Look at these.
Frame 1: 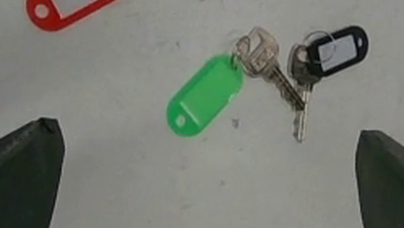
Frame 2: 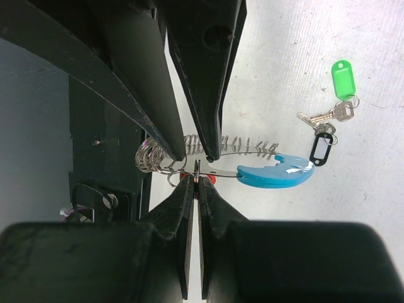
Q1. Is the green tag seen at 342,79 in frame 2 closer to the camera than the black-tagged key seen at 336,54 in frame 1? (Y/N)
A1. Y

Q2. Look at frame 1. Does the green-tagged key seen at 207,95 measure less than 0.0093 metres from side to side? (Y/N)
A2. N

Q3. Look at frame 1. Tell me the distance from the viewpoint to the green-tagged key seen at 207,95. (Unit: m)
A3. about 0.318 metres

